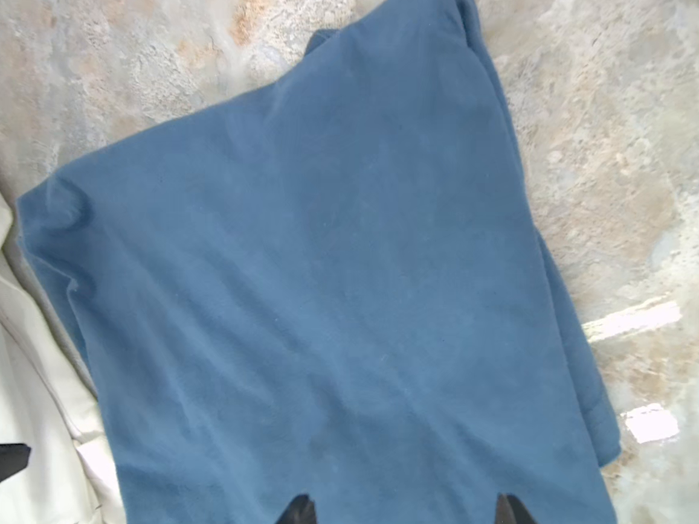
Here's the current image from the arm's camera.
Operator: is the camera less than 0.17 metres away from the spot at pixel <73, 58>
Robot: no
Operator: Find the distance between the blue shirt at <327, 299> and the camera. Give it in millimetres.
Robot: 189 millimetres
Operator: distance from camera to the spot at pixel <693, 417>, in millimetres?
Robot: 150 millimetres
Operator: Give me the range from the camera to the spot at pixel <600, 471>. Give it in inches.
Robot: 6.0 inches
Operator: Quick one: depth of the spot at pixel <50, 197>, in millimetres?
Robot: 232 millimetres
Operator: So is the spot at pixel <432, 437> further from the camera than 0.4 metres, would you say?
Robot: no
